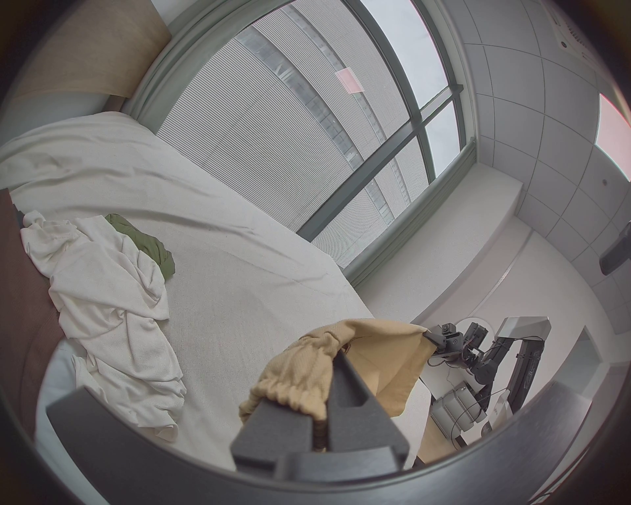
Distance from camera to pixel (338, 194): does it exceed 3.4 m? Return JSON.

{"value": false}

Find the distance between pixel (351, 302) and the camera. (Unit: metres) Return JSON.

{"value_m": 1.02}

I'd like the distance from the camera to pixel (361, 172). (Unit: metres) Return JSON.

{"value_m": 1.39}

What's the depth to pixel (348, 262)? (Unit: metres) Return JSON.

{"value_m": 1.98}

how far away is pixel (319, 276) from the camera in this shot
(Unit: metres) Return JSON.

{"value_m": 0.95}

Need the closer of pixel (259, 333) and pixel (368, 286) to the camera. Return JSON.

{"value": "pixel (259, 333)"}

